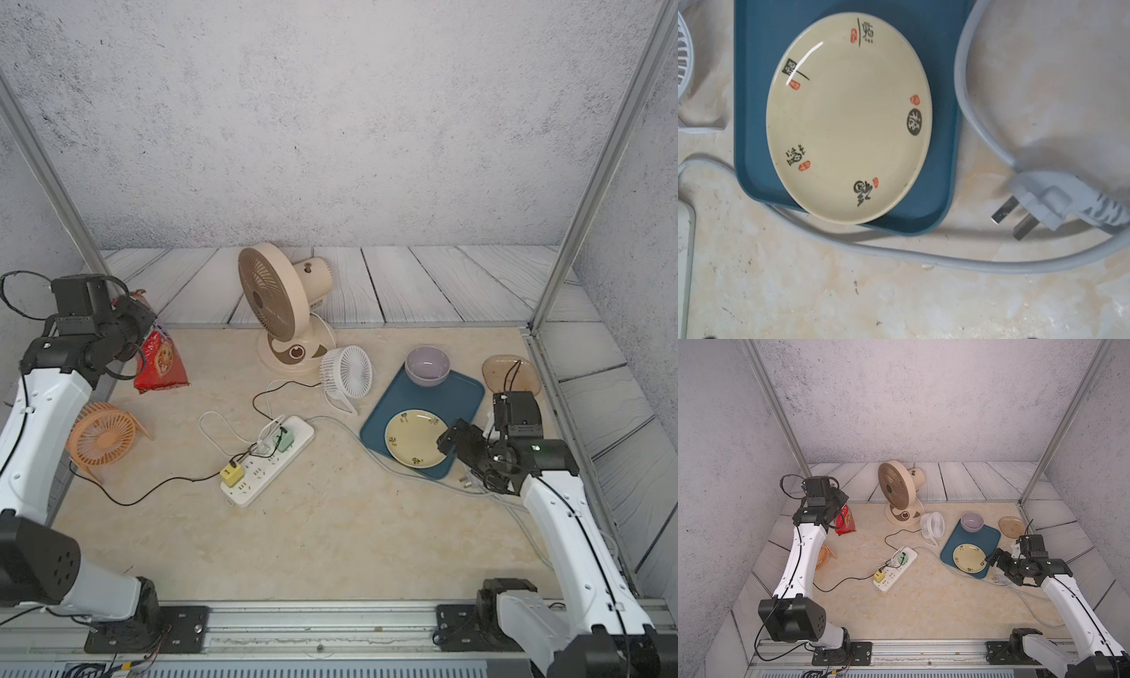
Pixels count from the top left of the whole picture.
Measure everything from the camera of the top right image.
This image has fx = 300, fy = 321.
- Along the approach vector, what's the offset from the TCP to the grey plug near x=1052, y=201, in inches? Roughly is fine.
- 3 in along the approach axis.
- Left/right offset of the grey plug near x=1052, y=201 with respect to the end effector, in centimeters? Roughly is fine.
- Estimate: 9 cm to the right.
